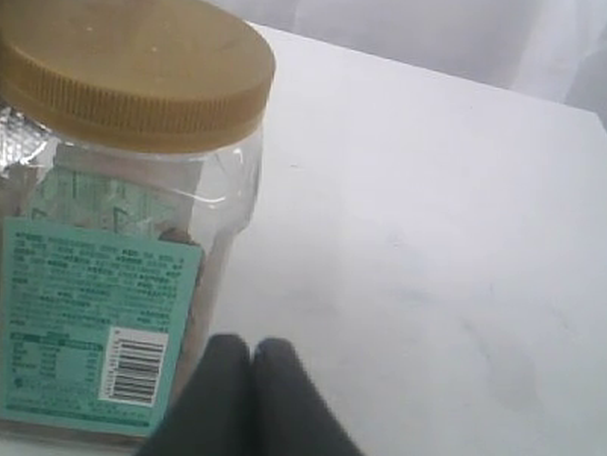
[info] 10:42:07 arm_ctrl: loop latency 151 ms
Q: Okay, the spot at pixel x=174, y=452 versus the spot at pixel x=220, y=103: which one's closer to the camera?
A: the spot at pixel x=174, y=452
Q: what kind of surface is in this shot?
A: it's a plain white, smooth-looking surface with a few faint grey smudges.
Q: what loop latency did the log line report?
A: it reported a loop latency of 151 ms.
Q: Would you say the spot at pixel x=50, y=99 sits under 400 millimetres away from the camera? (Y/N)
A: Y
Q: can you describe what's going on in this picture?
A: a clear jar with a gold-brown screw lid stands at the left, with a green label that has small print and a barcode. the rest is mostly an empty white surface, and two dark, blurry gripper fingertips poke in from the bottom.
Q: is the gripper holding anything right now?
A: no, the dark fingertips are close together and don't seem to be holding anything.
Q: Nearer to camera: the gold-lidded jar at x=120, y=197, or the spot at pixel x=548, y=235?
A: the gold-lidded jar at x=120, y=197
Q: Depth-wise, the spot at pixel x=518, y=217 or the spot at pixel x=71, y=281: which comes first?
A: the spot at pixel x=71, y=281
